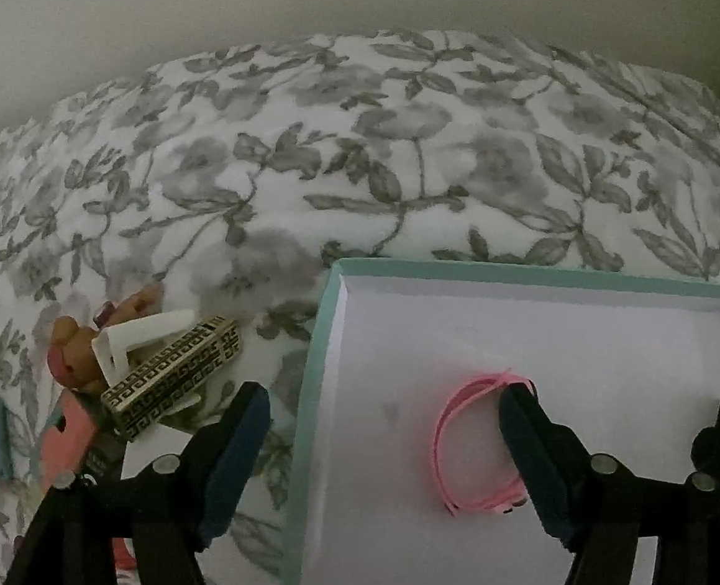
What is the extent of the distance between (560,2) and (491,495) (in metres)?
0.462

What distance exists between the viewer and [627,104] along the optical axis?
0.254 m

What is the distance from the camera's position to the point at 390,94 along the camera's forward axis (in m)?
0.270

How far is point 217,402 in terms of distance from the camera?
0.182 metres

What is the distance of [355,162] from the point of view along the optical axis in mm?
236

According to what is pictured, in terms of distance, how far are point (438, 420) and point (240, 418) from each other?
0.299 feet

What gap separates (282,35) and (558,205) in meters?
0.329

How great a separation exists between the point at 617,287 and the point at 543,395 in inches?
2.69

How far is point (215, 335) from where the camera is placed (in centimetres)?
17.3

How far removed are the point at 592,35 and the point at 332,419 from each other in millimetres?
477

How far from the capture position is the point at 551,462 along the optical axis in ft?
0.235

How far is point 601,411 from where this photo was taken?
0.509ft

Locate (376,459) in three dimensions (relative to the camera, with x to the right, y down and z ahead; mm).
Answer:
(7, 75, 161)

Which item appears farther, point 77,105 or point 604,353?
point 77,105

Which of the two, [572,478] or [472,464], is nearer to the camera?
[572,478]

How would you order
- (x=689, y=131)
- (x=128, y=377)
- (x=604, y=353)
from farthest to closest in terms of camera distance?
1. (x=689, y=131)
2. (x=604, y=353)
3. (x=128, y=377)

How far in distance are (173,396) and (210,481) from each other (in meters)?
0.097

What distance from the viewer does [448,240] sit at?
202mm

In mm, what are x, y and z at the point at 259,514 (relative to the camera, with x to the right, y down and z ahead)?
(-49, 106, 156)

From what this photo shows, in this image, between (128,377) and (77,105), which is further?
(77,105)

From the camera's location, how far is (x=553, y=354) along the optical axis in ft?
0.562

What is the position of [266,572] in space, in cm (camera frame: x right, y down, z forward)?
(-4.7, 13.3, 14.2)

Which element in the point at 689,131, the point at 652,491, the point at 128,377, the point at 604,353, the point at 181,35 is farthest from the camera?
the point at 181,35
